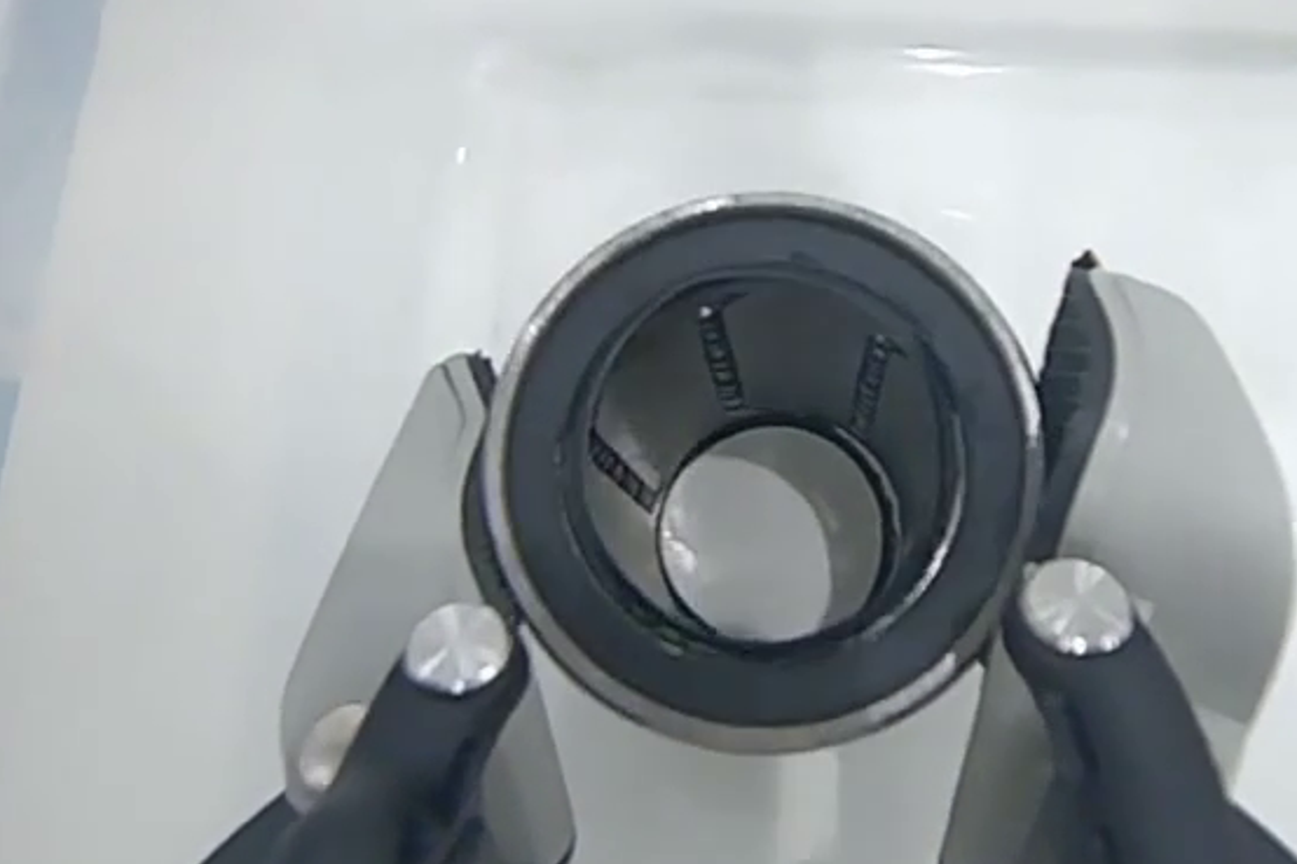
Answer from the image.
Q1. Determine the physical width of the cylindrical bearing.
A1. 0.051 m

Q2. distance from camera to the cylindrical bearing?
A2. 0.103 m

